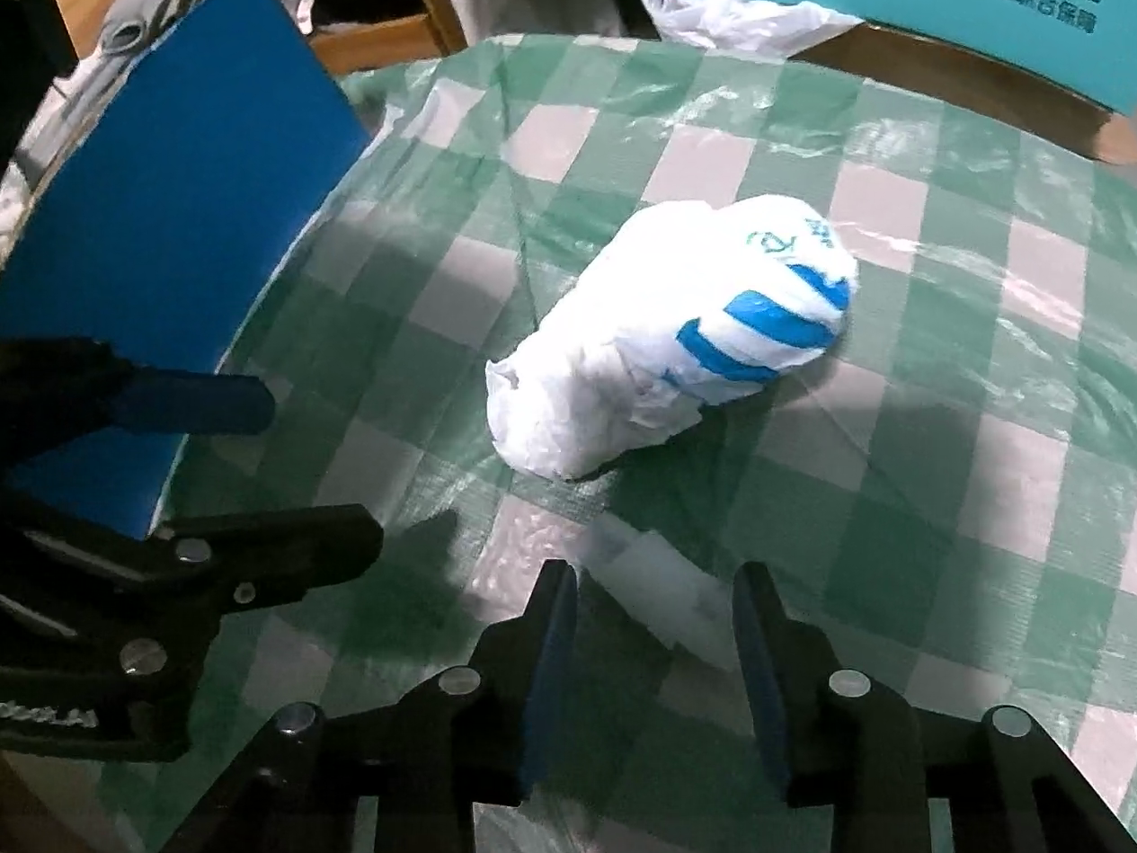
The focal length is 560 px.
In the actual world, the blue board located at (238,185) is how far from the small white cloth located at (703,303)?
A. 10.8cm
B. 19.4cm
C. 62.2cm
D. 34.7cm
B. 19.4cm
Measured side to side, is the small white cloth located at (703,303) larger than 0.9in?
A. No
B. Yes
B. Yes
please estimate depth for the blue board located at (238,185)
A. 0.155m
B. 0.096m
A. 0.155m
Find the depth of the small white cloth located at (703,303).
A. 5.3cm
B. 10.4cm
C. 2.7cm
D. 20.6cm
B. 10.4cm
